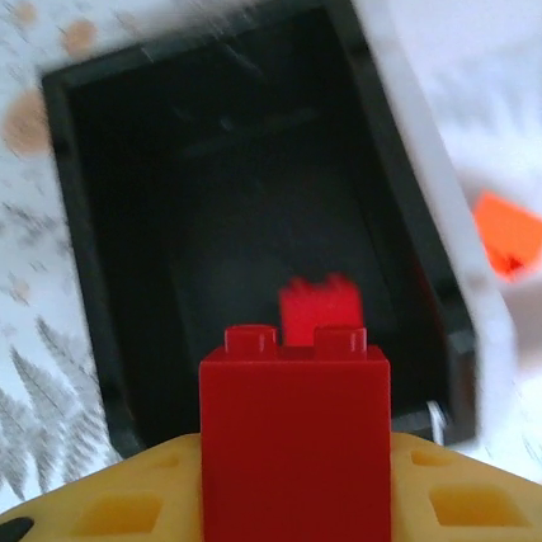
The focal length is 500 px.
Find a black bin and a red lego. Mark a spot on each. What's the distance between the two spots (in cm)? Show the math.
Black bin: at (232, 160), depth ≈ 24.8 cm
Red lego: at (295, 418), depth ≈ 7.8 cm
Difference in the image plane ≈ 8.6 cm
Depth difference = 24.8 − 7.8 = 17.0 cm
Total distance = √(difference in the image plane² + depth difference²) = √(8.6² + 17.0²) = 19.1 cm
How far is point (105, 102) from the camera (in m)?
0.20
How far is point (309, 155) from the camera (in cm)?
24.5
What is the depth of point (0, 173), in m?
0.27
